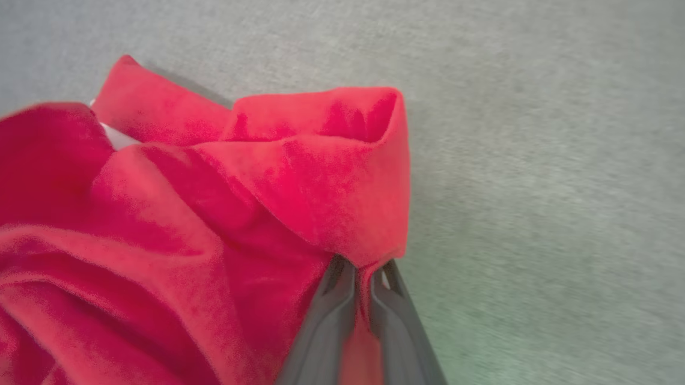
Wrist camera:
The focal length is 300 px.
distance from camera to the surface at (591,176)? About 12.7 cm.
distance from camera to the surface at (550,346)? About 11.8 cm.
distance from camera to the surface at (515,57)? About 14.6 cm.
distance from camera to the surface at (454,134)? About 14.2 cm.
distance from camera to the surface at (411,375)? About 5.5 cm.
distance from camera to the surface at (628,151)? About 12.8 cm.
